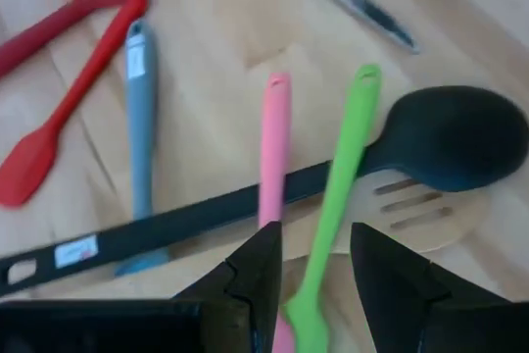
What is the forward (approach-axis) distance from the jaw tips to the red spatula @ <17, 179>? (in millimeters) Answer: 130 mm.
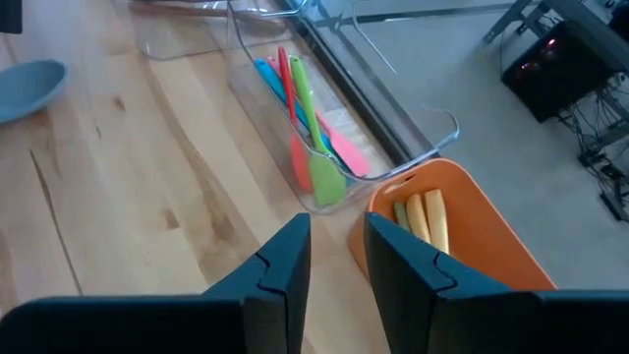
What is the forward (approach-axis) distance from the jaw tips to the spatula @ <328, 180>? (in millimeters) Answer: 243 mm.
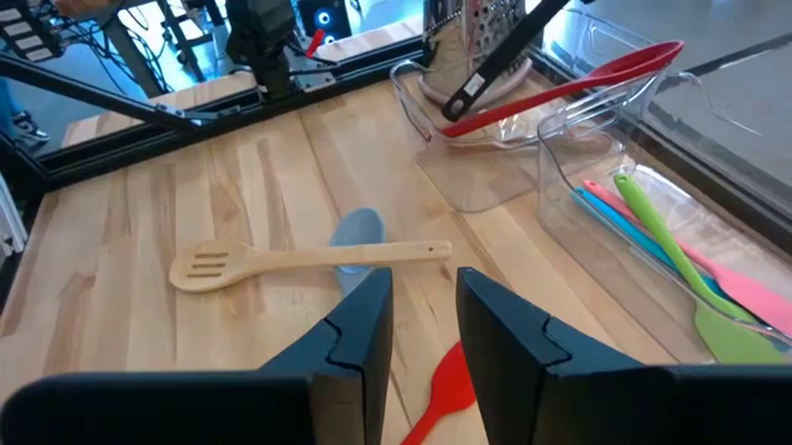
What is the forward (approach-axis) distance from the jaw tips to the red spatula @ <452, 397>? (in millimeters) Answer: 144 mm.
